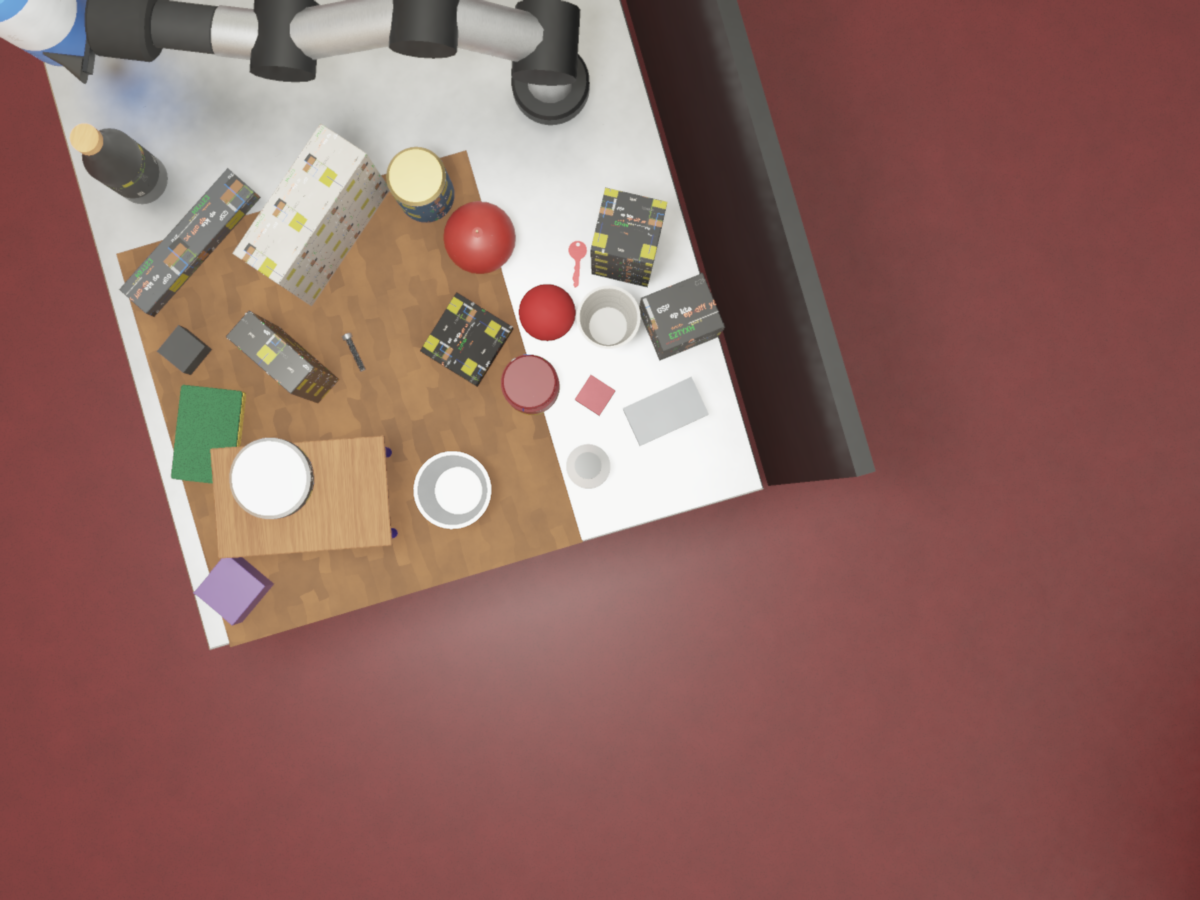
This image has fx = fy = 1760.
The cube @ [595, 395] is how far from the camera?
6.6ft.

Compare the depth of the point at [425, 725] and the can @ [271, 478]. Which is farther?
The point at [425, 725].

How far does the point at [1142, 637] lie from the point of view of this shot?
9.0ft.

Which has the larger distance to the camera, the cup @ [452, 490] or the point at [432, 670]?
The point at [432, 670].

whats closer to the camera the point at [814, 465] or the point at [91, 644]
The point at [814, 465].

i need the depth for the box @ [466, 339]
6.6ft.

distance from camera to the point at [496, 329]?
6.6ft.

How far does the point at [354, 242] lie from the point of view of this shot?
6.7ft.

